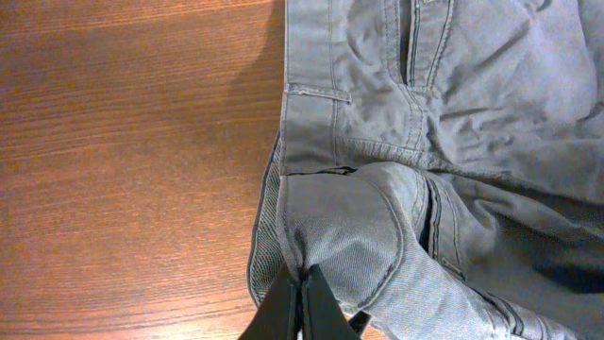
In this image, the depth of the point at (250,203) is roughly 26.6 cm.
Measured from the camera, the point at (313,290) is 7.3 cm away.
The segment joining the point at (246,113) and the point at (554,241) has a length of 28.4 cm.
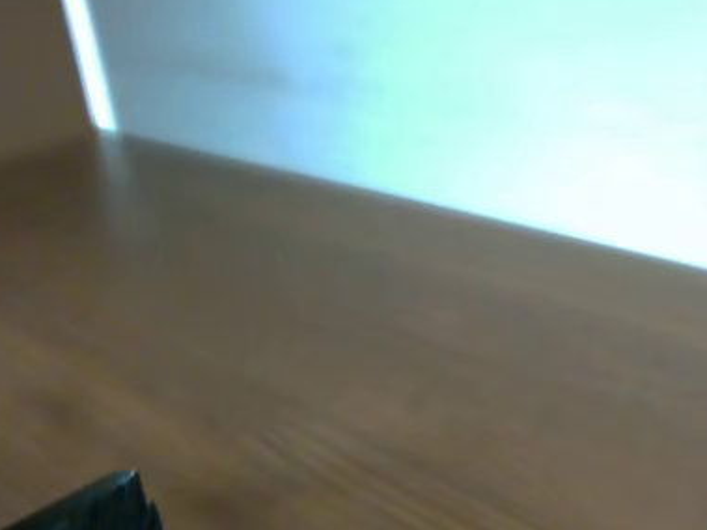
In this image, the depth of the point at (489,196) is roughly 69.4 cm.
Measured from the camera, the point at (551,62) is 59.3 cm away.
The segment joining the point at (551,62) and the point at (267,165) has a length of 45.3 cm.
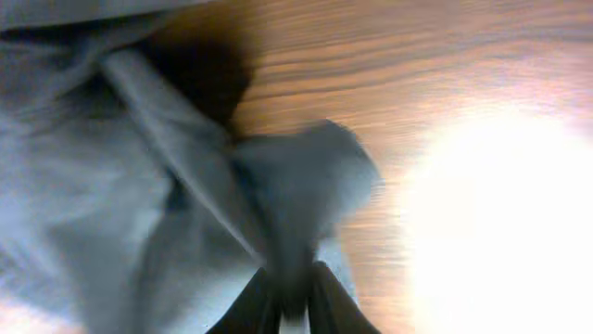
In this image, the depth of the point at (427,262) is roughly 23.5 cm.
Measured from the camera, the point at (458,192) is 21.5 cm away.
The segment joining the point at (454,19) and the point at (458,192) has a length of 11.5 cm.
